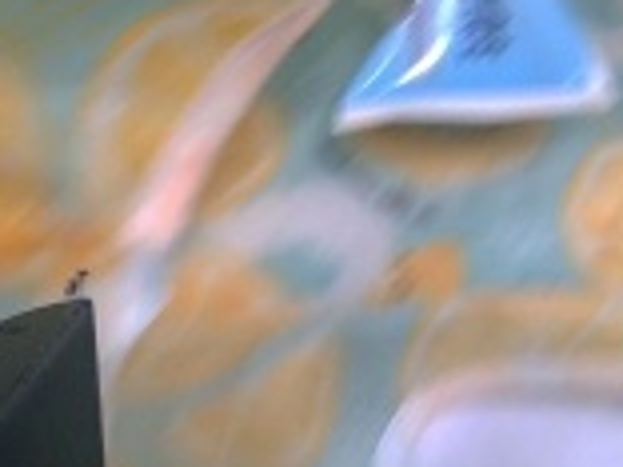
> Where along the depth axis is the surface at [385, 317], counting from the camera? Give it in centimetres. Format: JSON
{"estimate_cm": 17.8}
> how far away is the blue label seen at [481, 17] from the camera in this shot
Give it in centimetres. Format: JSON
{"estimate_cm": 22.2}
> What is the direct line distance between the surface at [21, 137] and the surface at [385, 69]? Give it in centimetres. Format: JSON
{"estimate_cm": 8.8}
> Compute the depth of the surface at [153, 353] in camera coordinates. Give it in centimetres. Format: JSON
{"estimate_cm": 17.3}
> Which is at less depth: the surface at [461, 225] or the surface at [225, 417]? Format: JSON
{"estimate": "surface at [225, 417]"}
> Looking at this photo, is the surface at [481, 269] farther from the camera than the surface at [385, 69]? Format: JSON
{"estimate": false}
